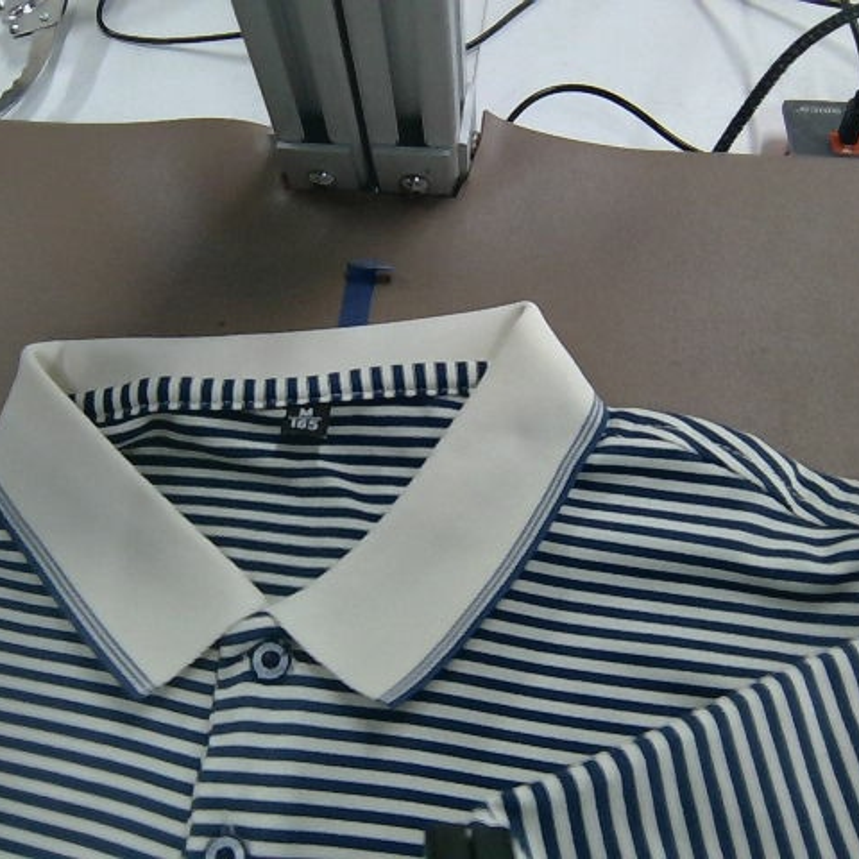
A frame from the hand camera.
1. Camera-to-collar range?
239mm
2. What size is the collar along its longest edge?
162mm
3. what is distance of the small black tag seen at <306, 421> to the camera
256mm
